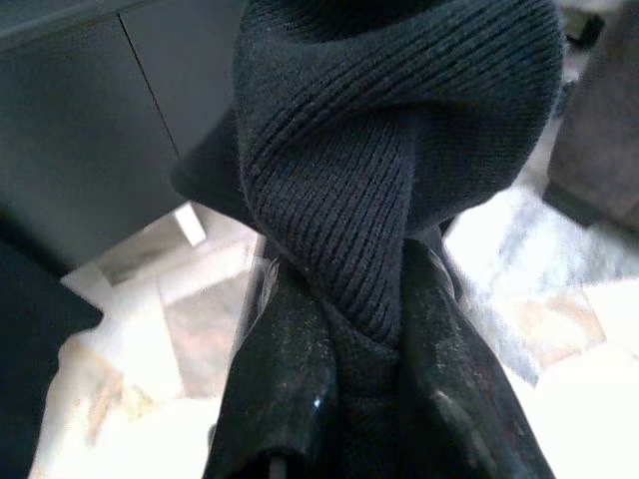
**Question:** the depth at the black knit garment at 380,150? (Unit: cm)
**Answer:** About 6.2 cm

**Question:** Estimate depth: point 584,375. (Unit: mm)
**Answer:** About 667 mm

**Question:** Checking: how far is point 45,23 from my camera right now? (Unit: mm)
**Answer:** About 348 mm

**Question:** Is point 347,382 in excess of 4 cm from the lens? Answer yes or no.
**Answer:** Yes

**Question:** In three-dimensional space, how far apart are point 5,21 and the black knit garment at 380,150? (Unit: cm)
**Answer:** About 41.7 cm

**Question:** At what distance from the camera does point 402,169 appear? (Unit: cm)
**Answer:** About 6.3 cm

